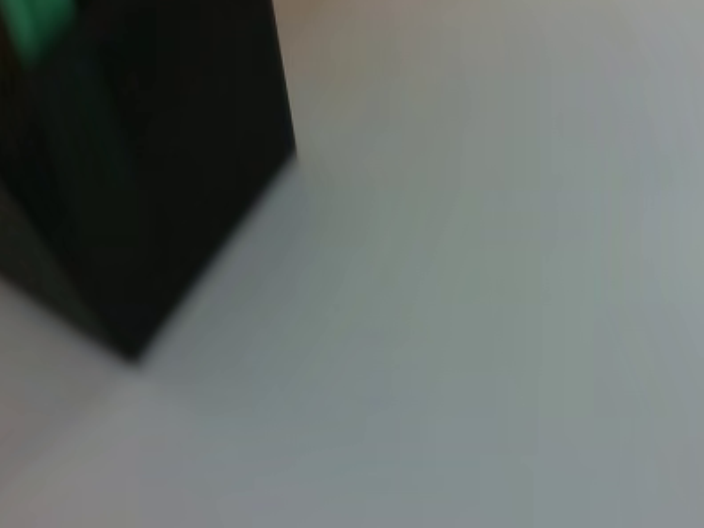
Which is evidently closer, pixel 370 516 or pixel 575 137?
pixel 370 516

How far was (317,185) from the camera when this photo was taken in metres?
0.285

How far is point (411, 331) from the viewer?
267mm

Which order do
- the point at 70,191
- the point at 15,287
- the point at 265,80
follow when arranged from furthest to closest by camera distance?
the point at 15,287
the point at 265,80
the point at 70,191

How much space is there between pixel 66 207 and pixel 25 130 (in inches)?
1.15

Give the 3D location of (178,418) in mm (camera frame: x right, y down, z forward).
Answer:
(-42, 37, 260)

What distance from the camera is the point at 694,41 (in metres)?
0.298

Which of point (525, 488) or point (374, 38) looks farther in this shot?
point (374, 38)

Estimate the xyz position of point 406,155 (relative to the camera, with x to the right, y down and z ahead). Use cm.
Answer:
(1.4, -2.9, 28.8)

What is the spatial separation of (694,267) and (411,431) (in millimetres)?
82

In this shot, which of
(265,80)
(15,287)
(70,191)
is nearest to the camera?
(70,191)

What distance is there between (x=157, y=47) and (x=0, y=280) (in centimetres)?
10.9

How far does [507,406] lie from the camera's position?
0.258 meters

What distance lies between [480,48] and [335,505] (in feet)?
0.433

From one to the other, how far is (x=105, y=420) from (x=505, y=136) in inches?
4.97

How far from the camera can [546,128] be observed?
28.9 cm

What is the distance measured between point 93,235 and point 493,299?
10.4 centimetres

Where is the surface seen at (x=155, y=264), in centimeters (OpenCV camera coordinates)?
(-4.4, 0.0, 24.5)

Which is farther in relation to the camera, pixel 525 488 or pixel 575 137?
pixel 575 137

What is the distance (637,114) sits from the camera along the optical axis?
29.0 centimetres

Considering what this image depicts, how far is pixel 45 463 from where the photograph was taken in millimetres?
256

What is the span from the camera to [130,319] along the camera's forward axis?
0.248 meters

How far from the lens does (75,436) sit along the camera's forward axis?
25.9 centimetres
